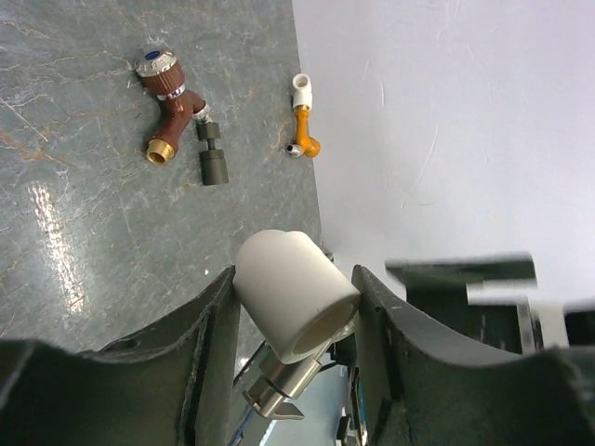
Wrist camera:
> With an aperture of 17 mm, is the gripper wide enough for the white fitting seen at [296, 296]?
No
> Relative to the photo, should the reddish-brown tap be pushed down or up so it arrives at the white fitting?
Down
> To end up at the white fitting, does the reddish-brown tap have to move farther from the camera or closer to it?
Closer
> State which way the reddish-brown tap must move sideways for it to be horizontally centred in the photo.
Right
